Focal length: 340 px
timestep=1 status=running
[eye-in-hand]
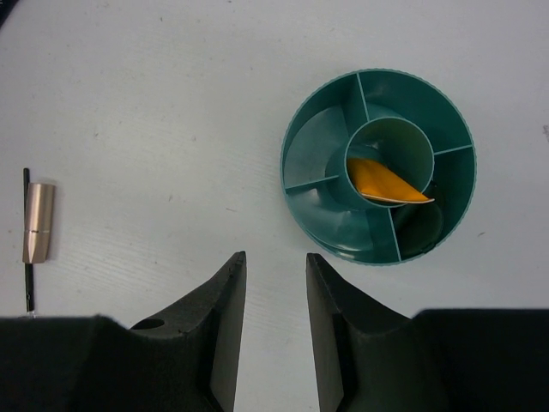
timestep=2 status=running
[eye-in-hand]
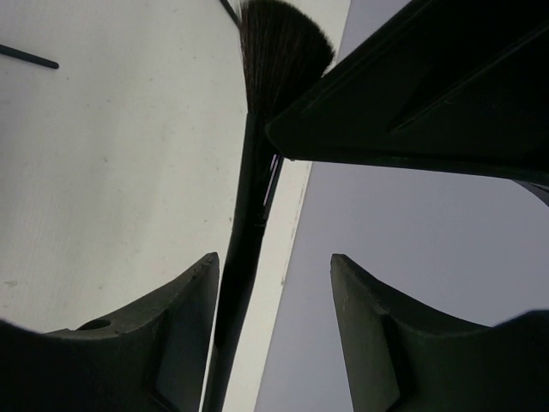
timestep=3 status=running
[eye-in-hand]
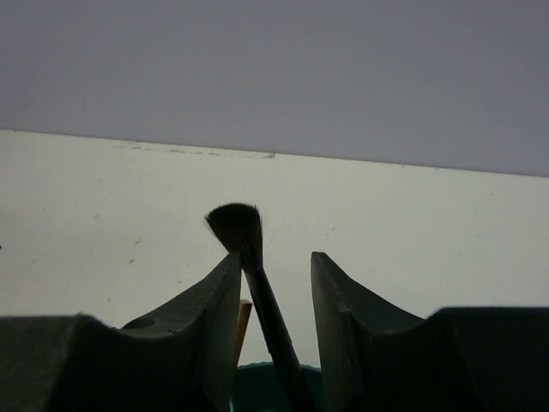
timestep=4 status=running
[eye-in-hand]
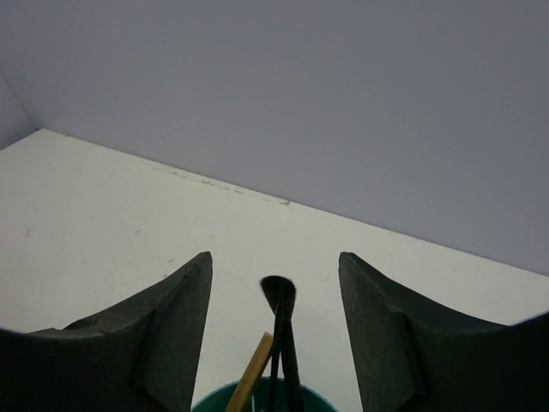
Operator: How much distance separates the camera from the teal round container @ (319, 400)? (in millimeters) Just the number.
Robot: 251
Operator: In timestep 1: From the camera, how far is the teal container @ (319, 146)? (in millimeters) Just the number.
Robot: 324
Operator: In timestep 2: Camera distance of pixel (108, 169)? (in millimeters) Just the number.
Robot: 255
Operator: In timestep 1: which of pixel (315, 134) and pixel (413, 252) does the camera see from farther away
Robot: pixel (315, 134)
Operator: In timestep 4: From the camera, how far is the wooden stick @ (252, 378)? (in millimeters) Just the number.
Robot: 252
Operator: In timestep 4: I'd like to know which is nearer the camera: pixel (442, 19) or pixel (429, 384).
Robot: pixel (429, 384)
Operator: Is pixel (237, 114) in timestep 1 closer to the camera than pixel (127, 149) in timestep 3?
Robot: yes
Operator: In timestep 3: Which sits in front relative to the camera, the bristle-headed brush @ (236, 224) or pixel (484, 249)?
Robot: bristle-headed brush @ (236, 224)
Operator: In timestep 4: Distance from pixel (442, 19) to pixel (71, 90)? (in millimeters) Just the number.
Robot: 656
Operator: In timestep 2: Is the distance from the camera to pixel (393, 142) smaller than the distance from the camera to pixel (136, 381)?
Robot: no
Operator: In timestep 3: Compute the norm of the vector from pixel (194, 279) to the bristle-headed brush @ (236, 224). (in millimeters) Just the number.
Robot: 199
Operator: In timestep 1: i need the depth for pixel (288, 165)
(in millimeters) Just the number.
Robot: 328
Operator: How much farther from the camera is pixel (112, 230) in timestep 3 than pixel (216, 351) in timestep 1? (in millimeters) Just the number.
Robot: 322
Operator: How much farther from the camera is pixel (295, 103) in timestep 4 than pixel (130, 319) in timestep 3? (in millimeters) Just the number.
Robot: 132
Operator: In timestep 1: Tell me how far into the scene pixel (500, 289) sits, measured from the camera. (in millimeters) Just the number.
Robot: 342
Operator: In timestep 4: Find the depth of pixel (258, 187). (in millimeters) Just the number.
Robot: 572
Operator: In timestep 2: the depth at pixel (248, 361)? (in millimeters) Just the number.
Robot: 523
